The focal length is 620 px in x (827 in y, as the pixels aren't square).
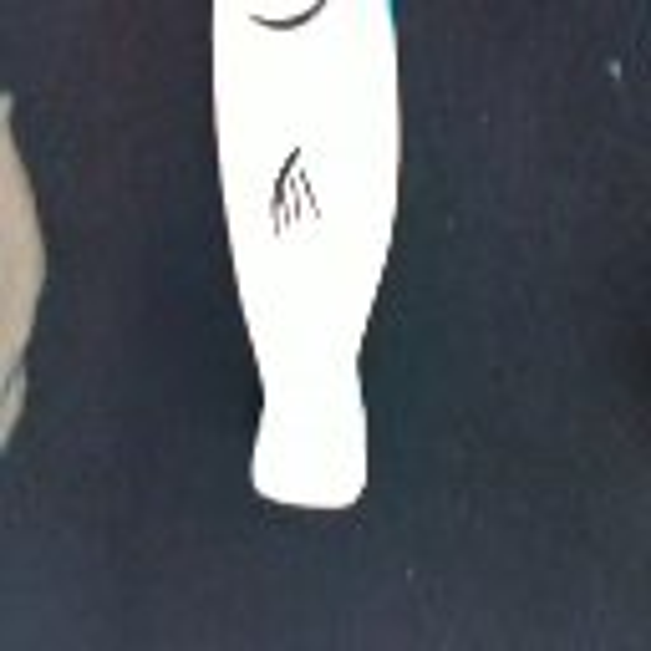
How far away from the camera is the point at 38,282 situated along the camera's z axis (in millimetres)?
121

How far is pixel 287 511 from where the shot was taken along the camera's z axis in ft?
0.483

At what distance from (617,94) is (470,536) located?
82 millimetres

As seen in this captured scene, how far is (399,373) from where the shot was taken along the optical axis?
13.4 centimetres

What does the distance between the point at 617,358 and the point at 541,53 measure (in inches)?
2.13

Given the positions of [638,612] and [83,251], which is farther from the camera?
[638,612]

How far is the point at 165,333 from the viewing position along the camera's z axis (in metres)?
0.126

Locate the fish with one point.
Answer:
(312,241)

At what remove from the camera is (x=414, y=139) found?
0.114 metres

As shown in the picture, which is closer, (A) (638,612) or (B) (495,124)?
(B) (495,124)

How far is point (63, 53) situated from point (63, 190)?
1.9 centimetres

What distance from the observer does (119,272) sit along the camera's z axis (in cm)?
12.0

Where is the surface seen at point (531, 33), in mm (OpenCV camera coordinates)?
(36, -39, 108)

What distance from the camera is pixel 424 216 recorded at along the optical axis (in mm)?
120

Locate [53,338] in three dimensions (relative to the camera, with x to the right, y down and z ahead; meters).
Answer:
(-0.054, 0.001, 0.125)

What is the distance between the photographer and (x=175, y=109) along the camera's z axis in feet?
0.358

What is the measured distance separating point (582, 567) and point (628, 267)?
2.47 inches
